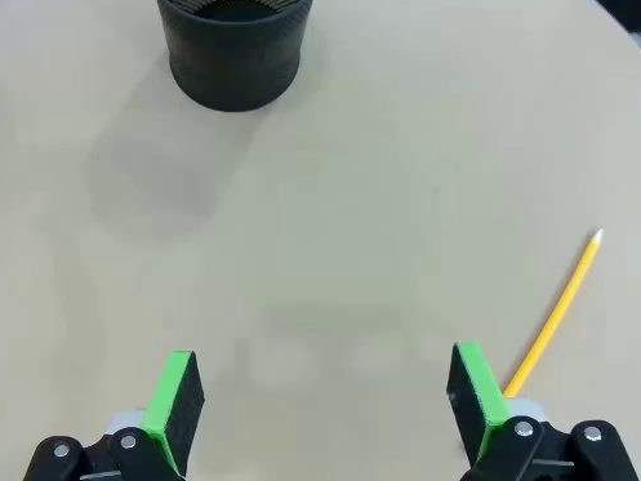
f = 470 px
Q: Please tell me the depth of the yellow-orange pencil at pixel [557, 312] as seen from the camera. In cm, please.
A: ~28.2 cm.
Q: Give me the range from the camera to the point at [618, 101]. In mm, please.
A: ~321 mm.
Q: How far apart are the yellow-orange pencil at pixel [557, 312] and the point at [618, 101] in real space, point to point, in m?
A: ~0.190 m.
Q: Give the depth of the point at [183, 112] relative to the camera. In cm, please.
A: ~26.5 cm.
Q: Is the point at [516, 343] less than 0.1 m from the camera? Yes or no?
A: No.
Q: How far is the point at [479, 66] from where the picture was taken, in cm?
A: ~30.1 cm.
